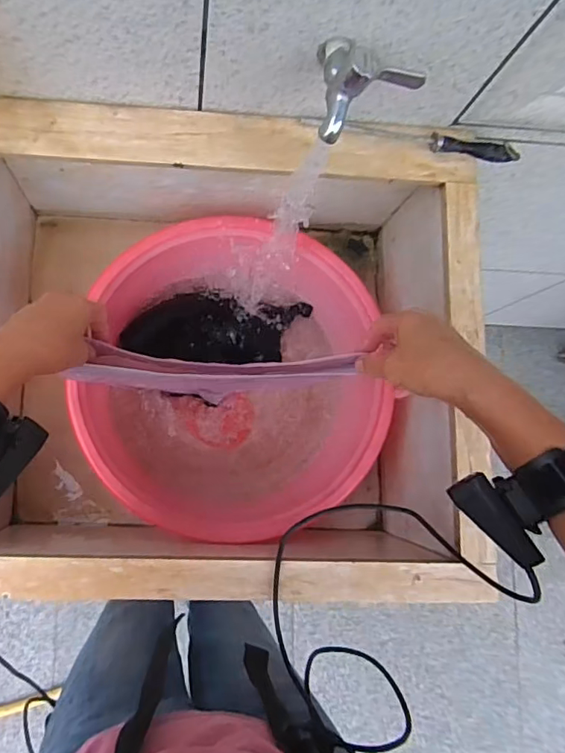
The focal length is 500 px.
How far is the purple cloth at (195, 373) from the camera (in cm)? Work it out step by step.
Edges: (87, 360), (356, 373)
Physical span ~ 27.7 cm
Span in pixels = sqrt((356 - 87)**2 + (373 - 360)**2) = 269 px
Distance = focal length * physical span / span in pixels = 500 * 27.7 / 269 = 51.5 cm
